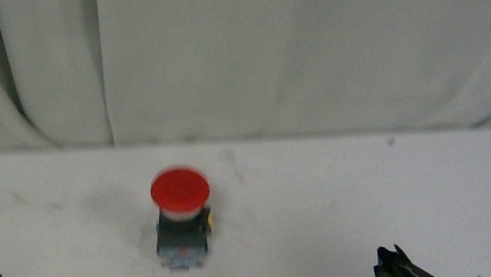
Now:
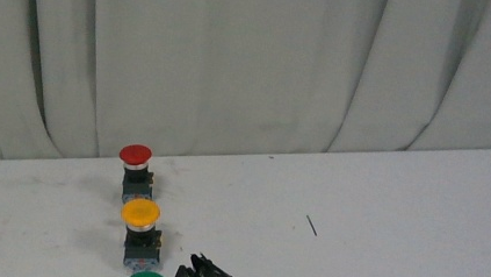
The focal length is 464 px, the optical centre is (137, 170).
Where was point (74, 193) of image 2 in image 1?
[78, 226]
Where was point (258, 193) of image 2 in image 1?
[381, 224]
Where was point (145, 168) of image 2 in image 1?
[198, 212]
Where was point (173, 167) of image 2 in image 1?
[233, 164]
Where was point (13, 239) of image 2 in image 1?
out of view
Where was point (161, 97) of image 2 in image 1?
[219, 60]
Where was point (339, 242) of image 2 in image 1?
out of view
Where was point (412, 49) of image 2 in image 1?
out of view
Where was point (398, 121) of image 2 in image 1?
out of view
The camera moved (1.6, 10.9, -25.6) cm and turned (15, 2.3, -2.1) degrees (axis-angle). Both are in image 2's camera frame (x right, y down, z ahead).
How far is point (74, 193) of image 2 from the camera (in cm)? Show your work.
In image 1: (78, 226)
Lens distortion: small
With the camera's turn undone = (78, 226) rotated by (-15, -2.3, 2.1) degrees = (50, 354)
Shift in y = 354 − 193 = 161 px
Pixels from centre = 354 − 170 = 184 px
Depth = (focal length × move down − pixels from centre × move ahead) / shift = (464 × 10.9 − 184 × (-25.6)) / 161 = (5057.6 − (-4710.4)) / 161 = 9768 / 161 = 60.7 cm
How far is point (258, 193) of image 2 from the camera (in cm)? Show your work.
In image 1: (381, 224)
Lens distortion: small
With the camera's turn undone = (381, 224) rotated by (-15, -2.3, 2.1) degrees = (369, 361)
Shift in y = 361 − 193 = 168 px
Pixels from centre = 361 − 170 = 191 px
Depth = (focal length × move down − pixels from centre × move ahead) / shift = (464 × 10.9 − 191 × (-25.6)) / 168 = (5057.6 − (-4889.6)) / 168 = 9947.2 / 168 = 59.2 cm
